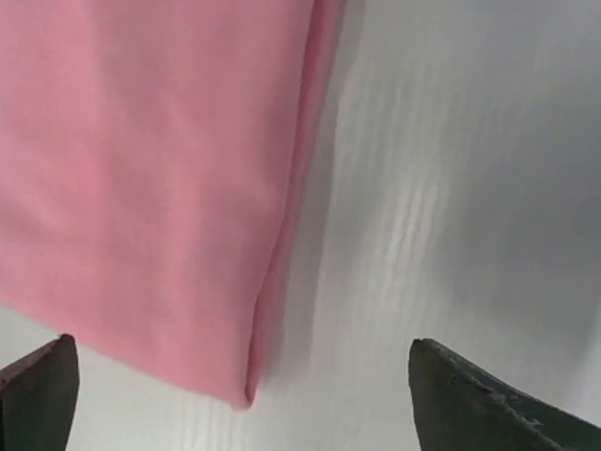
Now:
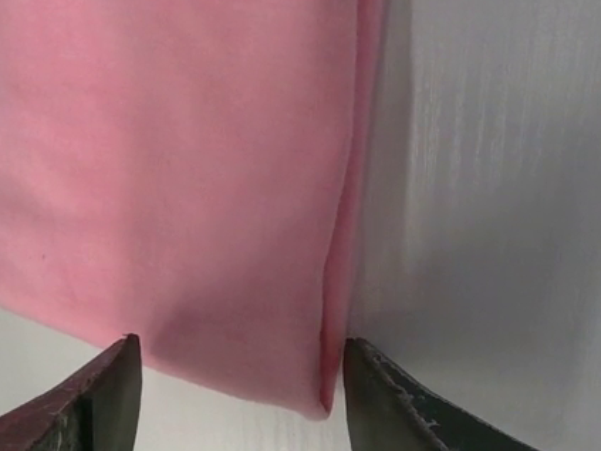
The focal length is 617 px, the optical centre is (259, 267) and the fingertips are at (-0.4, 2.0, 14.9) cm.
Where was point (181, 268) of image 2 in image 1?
[146, 282]
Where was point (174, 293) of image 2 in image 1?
[135, 302]
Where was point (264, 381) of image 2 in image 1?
[201, 375]
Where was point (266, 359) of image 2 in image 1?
[208, 357]
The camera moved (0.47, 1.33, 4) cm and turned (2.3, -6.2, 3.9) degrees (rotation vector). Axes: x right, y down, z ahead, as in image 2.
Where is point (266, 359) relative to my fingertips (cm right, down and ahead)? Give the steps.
In image 1: (208, 357)
Lens distortion: small
Corrected for the turn = (208, 357) rotated by (-2.3, 6.2, -3.9) degrees = (282, 383)
Disparity in y = 383 - 359 = 24 px
Pixels from centre = 383 - 267 = 116 px
Depth = (focal length * move down - pixels from centre * move ahead) / disparity = (617 * 1.33 - 116 * 4) / 24 = (820.61 - 464) / 24 = 356.61 / 24 = 14.9 cm
Right of the camera = (x - centre x) * depth / focal length = (266 - 259) * 14.9 / 617 = 0.2 cm
Down from the camera = (y - centre y) * depth / focal length = (359 - 267) * 14.9 / 617 = 2.2 cm
Offset = (right, down, depth) - fingertips = (0.2, 2.2, 14.9) - (-0.4, 2.0, 14.9) = (0.6, 0.2, 0.0) cm
Would the fingertips close on that exact spot? yes
